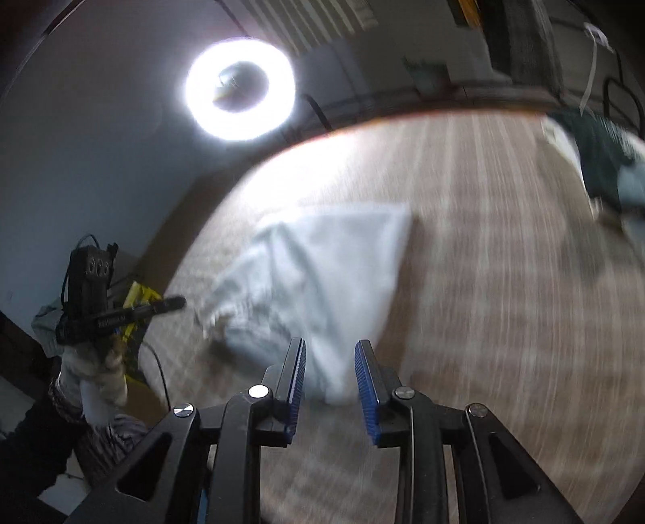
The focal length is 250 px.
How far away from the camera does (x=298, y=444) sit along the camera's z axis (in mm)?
169

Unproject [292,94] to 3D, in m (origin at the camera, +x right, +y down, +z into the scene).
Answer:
(-0.074, -0.459, 0.502)

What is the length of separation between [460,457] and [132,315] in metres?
0.331

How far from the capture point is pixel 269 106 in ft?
1.671

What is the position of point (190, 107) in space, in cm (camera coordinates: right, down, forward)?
(-31.2, -39.5, 42.0)

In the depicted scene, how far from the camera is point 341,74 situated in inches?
42.74

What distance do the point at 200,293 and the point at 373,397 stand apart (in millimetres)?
376

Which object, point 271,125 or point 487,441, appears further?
point 271,125

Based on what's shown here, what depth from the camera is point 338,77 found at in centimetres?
110.5

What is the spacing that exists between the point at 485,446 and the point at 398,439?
2.9 cm

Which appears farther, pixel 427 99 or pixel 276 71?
pixel 427 99

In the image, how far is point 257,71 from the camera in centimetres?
41.0

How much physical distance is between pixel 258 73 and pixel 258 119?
13.2 cm

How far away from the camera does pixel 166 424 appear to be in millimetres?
56

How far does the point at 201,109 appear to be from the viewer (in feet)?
1.449

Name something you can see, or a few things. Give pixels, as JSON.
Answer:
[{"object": "ring light", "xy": [239, 88]}]

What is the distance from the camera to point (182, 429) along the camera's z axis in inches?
2.18
